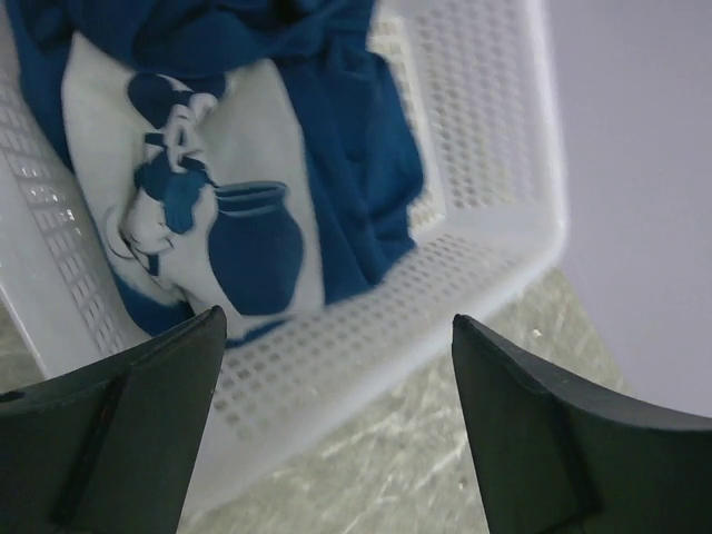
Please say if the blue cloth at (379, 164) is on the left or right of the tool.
Right

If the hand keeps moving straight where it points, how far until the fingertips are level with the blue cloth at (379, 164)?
18.1 centimeters

